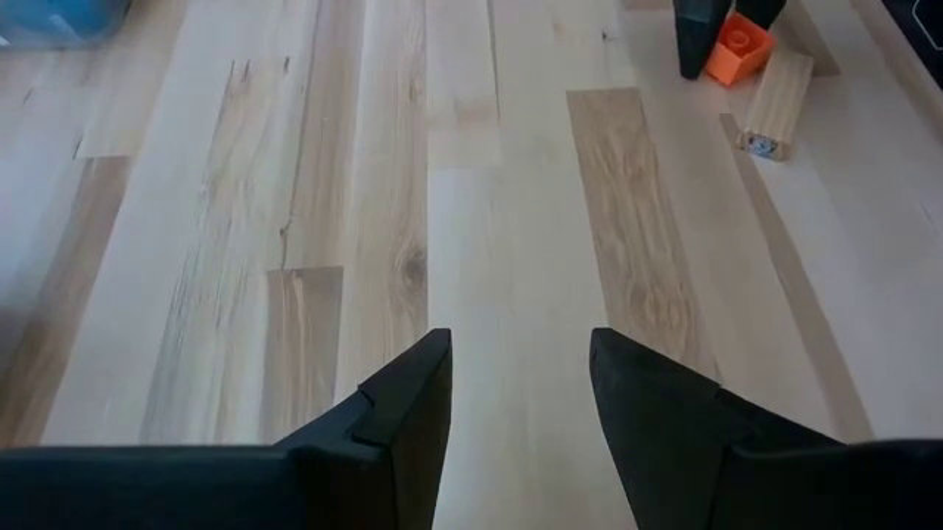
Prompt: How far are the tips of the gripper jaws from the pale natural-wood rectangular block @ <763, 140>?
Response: The pale natural-wood rectangular block @ <763, 140> is 23.7 centimetres away.

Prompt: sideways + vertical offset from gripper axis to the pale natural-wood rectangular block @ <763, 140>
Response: The alignment correction needed for the pale natural-wood rectangular block @ <763, 140> in the gripper frame is 15.1 centimetres to the right and 3.3 centimetres up.

